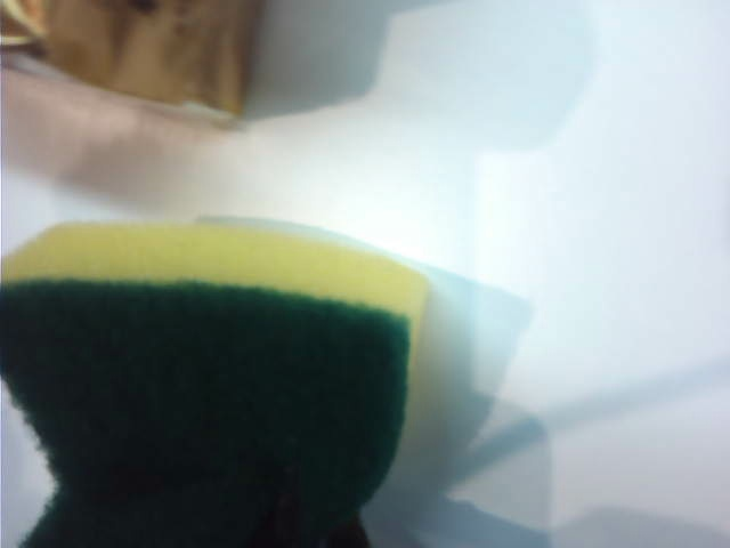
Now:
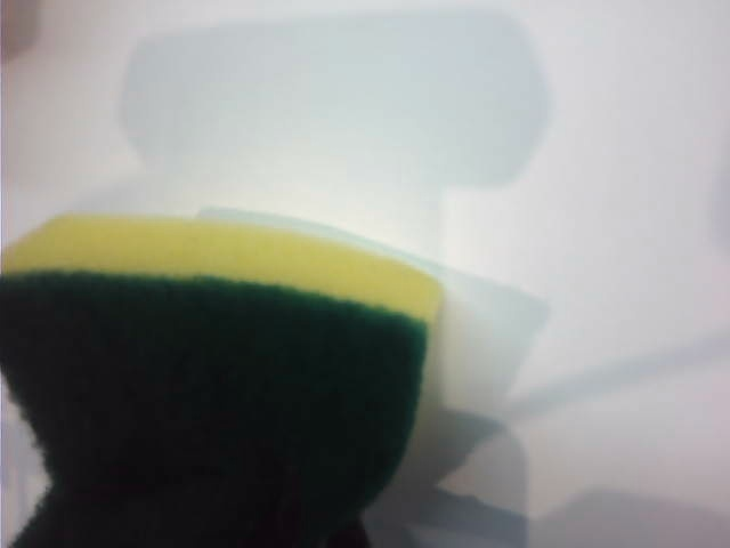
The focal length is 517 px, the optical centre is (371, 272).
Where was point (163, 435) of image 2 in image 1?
moved
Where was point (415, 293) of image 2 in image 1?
moved
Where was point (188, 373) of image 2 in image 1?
moved
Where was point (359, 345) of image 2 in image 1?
moved
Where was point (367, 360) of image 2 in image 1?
moved
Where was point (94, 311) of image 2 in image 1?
moved
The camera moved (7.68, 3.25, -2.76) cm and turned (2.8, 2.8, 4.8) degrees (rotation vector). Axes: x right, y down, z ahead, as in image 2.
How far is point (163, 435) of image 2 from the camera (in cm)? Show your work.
In image 1: it moved, so can't triangulate
Estimated depth ~ 8.2 cm
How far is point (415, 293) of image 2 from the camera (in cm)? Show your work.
In image 1: it moved, so can't triangulate
Estimated depth ~ 8.2 cm
